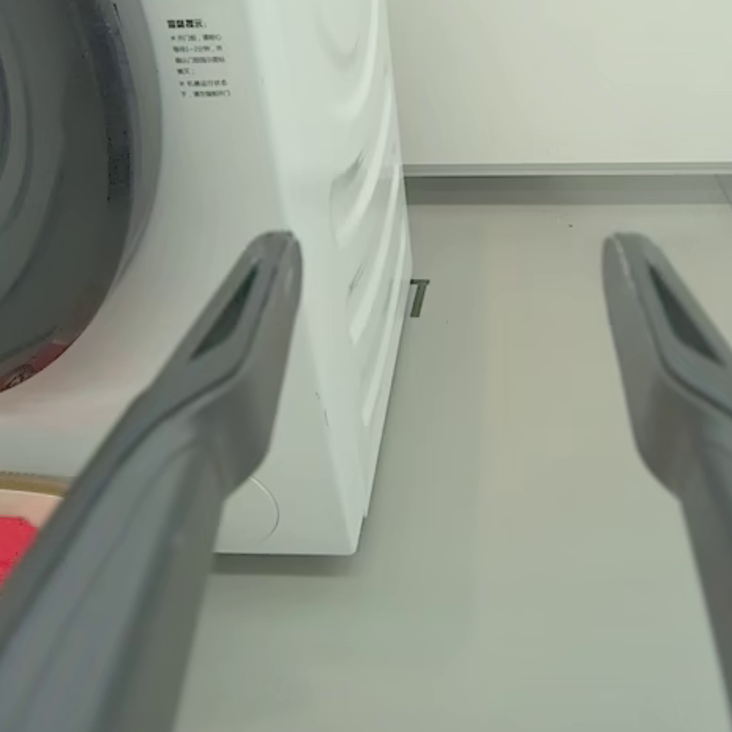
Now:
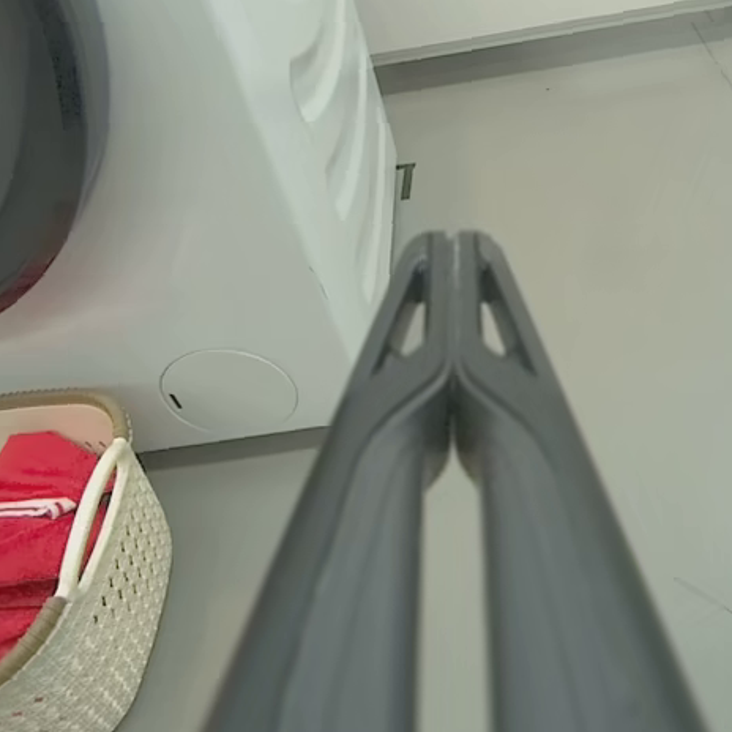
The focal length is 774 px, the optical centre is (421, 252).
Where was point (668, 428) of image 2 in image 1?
[659, 612]
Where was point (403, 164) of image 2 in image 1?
[417, 280]
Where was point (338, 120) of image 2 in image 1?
[365, 241]
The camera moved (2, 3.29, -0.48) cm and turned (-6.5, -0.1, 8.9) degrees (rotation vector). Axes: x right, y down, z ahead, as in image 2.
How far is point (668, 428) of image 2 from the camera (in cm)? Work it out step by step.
In image 1: (659, 612)
Lens distortion: small
Without the rotation = (659, 612) rotated by (6.5, 0.1, -8.9) degrees = (695, 472)
Disparity in y = 472 - 428 = 44 px
Pixels from centre = 472 - 252 = 220 px
Depth = (focal length · move down - pixels from centre · move ahead) / disparity = (774 · 3.29 - 220 · (-0.48)) / 44 = (2546.46 - (-105.6)) / 44 = 2652.06 / 44 = 60.3 cm
